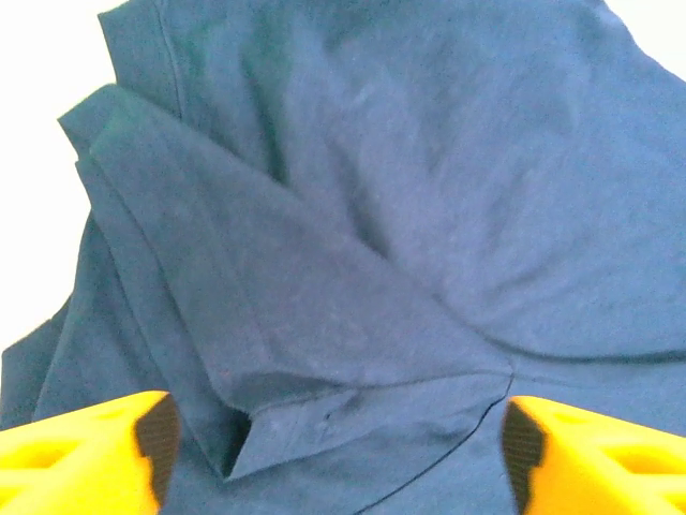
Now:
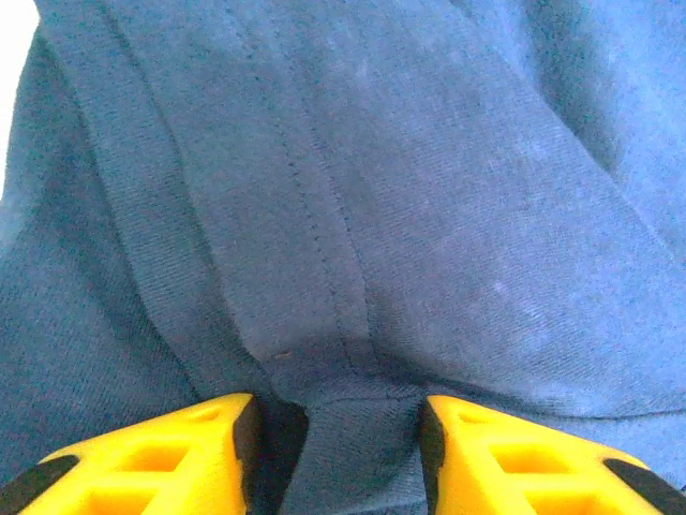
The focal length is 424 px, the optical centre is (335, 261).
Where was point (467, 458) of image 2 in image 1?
on the gripper
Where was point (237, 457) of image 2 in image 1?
on the gripper
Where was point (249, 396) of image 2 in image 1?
on the gripper
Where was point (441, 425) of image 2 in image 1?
on the gripper
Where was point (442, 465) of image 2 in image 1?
on the gripper
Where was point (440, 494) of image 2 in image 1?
on the gripper
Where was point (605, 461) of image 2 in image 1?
on the gripper
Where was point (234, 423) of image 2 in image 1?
on the gripper
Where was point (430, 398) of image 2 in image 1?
on the gripper
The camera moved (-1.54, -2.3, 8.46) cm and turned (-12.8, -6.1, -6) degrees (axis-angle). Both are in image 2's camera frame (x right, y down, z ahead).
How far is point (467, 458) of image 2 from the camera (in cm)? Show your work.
Match in image 1: it moves with the camera, so can't triangulate
Estimated depth ≈ 6.5 cm
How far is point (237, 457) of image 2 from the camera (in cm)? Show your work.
Match in image 1: it moves with the camera, so can't triangulate
Estimated depth ≈ 7.7 cm
